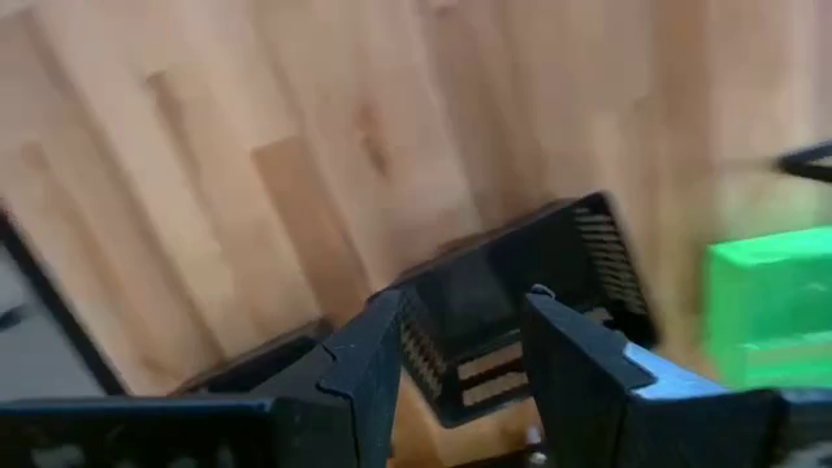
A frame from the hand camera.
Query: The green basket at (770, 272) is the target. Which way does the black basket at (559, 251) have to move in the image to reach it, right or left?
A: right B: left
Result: A
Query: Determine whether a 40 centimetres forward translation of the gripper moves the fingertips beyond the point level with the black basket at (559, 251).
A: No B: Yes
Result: B
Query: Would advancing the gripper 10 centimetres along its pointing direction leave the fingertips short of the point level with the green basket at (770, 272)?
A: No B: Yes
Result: B
